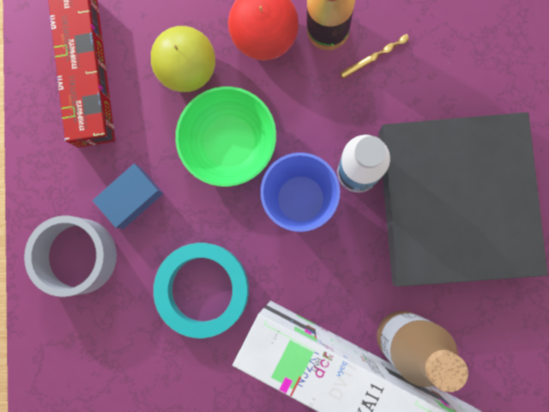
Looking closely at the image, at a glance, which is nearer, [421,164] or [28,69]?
[421,164]

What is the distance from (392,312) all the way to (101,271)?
340mm

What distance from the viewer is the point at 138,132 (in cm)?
74.8

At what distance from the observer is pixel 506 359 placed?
70.1 cm

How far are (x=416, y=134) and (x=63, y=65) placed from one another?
421mm

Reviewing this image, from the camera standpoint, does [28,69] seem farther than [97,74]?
Yes

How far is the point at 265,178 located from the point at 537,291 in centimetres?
34.5

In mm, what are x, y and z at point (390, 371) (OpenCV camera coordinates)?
(120, 170, 626)

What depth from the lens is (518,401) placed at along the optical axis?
69.6 cm

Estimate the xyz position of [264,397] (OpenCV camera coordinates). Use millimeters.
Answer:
(-12, 225, 711)

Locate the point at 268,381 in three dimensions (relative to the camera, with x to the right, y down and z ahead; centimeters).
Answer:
(-0.6, 15.4, 53.4)

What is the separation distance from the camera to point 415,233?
675mm

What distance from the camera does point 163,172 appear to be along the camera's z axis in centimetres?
74.2

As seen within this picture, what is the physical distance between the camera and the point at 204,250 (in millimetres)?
707

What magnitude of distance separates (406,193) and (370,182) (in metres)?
0.064

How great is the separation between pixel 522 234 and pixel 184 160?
15.36 inches

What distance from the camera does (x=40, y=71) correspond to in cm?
76.2

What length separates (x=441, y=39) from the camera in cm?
73.9

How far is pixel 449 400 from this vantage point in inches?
25.08

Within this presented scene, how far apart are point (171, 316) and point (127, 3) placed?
394 millimetres
